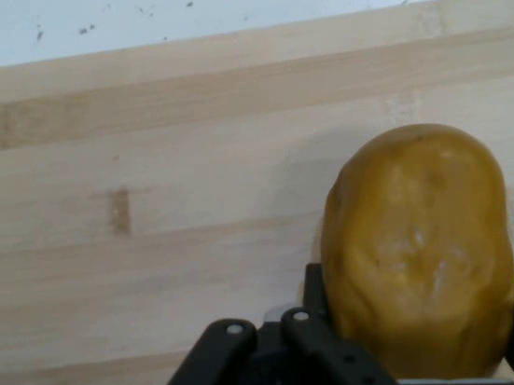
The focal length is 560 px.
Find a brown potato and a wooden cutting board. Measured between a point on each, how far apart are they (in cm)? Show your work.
Brown potato: pixel (420, 273), depth ≈ 13.9 cm
Wooden cutting board: pixel (169, 170), depth ≈ 24.1 cm
Offset in the image plane ≈ 9.0 cm
Depth offset = 24.1 - 13.9 = 10.2 cm
Straight-line distance = √(offset in the image plane² + depth offset²) = √(9.0² + 10.2²) = 13.6 cm
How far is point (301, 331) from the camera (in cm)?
13.0
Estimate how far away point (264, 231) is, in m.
0.228
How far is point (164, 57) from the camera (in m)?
0.260
